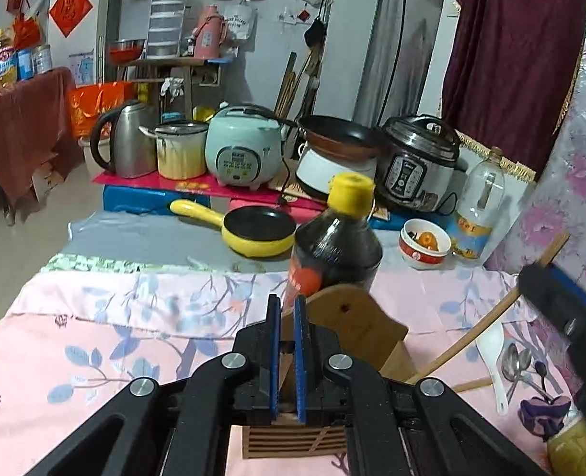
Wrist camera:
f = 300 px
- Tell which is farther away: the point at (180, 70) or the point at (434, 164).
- The point at (180, 70)
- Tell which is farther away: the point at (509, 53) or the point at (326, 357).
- The point at (509, 53)
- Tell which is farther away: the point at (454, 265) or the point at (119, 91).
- The point at (119, 91)
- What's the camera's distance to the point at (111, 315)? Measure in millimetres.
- Roughly 364 mm
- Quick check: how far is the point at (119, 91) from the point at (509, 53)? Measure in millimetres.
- Roughly 1869 mm
